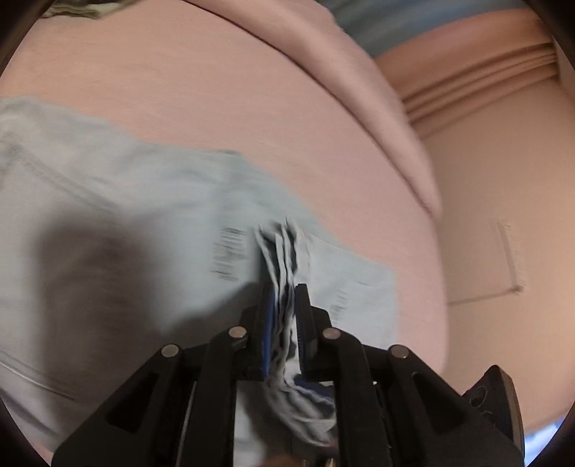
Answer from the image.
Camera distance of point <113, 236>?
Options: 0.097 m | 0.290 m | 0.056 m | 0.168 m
0.097 m
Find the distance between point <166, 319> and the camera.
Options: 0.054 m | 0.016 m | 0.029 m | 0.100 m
0.100 m
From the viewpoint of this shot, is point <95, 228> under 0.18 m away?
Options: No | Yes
Yes
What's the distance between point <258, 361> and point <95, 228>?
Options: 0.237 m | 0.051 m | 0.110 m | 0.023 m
0.110 m
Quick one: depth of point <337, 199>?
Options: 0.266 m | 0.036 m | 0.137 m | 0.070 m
0.266 m
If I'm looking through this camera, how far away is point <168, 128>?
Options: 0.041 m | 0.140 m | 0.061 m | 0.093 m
0.140 m
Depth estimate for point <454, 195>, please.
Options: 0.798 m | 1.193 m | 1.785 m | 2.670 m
0.798 m
